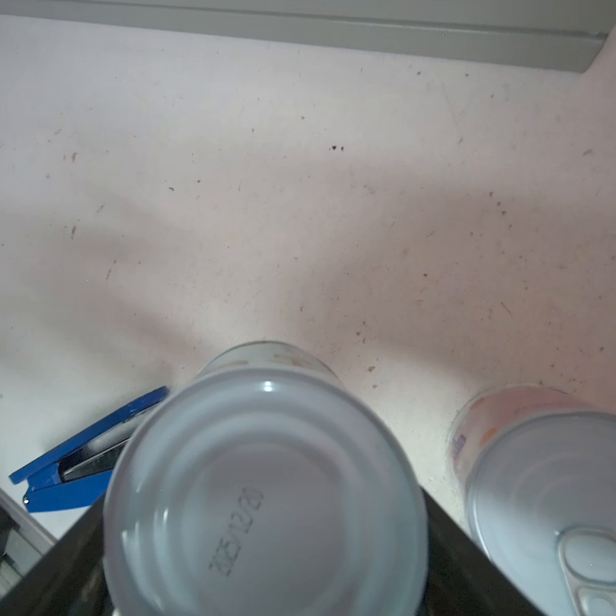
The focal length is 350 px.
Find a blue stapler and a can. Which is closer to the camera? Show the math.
Blue stapler: pixel (69, 473), depth ~ 25.7 cm
Can: pixel (264, 512), depth ~ 8.1 cm
Depths: 8.1 < 25.7
Closer to the camera: can
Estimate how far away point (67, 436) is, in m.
0.291
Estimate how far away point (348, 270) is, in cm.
21.1
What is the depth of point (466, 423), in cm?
16.7
